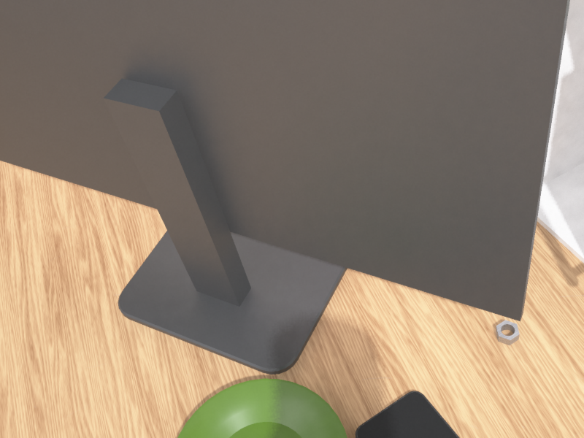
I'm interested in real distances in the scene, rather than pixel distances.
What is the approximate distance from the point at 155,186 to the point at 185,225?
50 mm

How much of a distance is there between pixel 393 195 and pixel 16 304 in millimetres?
494

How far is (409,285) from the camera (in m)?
0.59

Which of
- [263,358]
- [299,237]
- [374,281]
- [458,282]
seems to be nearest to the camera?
[458,282]

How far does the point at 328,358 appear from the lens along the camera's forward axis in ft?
2.23

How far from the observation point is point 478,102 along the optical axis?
1.342 feet

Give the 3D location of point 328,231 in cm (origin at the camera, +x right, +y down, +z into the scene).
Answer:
(3.1, 1.1, 58.9)

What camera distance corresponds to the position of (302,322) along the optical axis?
701 millimetres

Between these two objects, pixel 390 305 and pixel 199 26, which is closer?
pixel 199 26

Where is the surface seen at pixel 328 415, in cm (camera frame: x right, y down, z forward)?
(3.2, 17.6, 62.2)

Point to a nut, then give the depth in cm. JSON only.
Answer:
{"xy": [509, 327], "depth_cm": 66.3}

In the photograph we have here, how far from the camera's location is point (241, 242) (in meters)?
0.78

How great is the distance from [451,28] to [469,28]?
1.0cm

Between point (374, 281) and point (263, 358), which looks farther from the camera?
point (374, 281)

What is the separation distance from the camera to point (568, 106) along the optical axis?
69.1 cm

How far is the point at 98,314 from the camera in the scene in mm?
764

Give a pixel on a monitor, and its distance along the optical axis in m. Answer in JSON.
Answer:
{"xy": [293, 148], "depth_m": 0.525}

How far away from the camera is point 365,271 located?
2.000 ft

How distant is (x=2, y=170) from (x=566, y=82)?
28.39 inches
